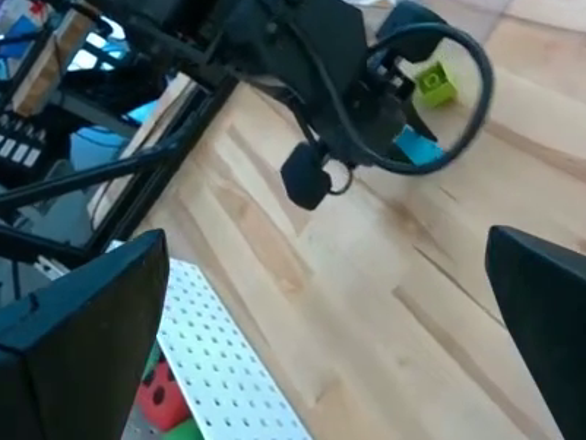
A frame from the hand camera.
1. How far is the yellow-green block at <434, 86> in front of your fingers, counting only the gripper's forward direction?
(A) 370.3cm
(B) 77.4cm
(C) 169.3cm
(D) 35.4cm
D
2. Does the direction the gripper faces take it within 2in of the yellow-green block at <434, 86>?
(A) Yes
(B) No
B
